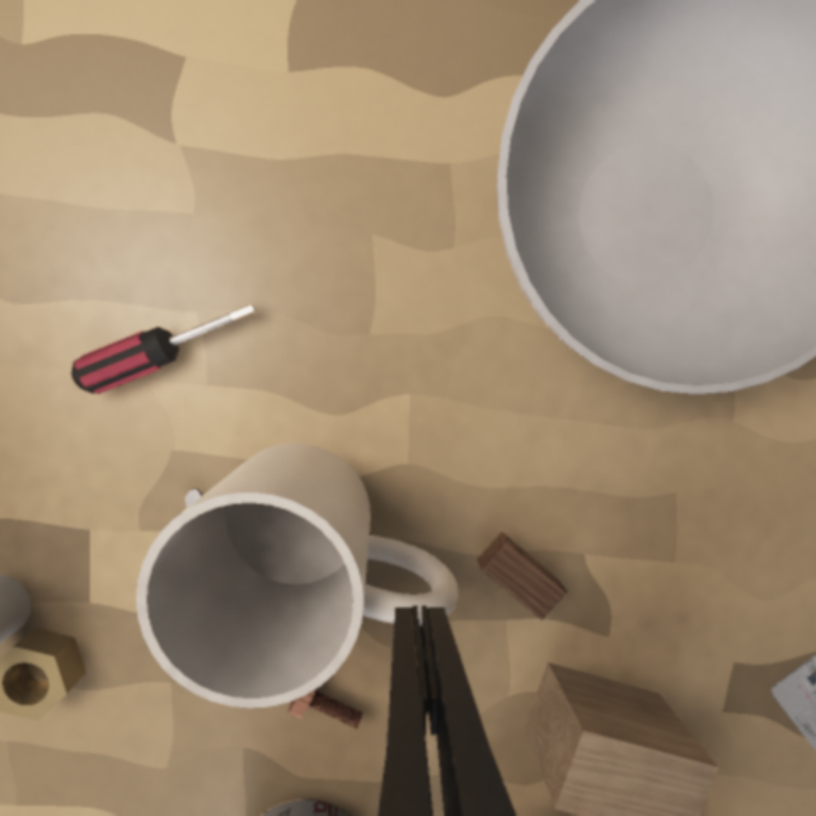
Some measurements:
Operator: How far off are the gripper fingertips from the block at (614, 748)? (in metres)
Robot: 0.139 metres
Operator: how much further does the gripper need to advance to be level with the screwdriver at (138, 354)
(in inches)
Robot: 4.0 inches
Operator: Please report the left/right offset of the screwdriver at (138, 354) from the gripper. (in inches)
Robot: Left: 4.5 inches
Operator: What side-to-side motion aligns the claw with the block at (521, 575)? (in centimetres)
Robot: Right: 5.2 centimetres
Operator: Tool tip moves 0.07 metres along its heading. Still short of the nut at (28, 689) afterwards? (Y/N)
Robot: Y
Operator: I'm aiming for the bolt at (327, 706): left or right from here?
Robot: Left
